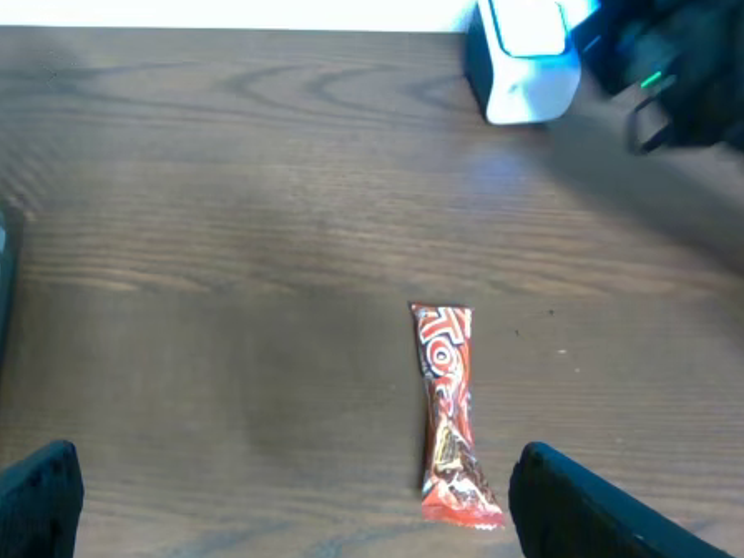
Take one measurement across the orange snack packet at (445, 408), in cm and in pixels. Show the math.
Real size ≈ 16.4 cm
Edges: (430, 306), (464, 524)
Size in the image = √((464 − 430)² + (524 − 306)²) = 221 px
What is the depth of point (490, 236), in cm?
49.3
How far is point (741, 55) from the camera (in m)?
0.269
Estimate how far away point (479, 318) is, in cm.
45.3
